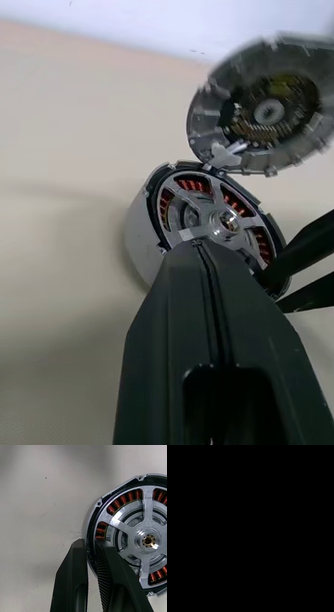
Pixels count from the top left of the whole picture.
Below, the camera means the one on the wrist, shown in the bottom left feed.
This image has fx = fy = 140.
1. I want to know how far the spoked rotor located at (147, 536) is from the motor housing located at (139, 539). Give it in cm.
0.6 cm.
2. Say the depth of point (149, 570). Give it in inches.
3.9 in.
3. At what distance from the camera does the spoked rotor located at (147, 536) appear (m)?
0.097 m.
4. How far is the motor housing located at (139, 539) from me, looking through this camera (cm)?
9.7 cm.
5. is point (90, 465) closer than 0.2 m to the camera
Yes.
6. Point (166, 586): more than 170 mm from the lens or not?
No.
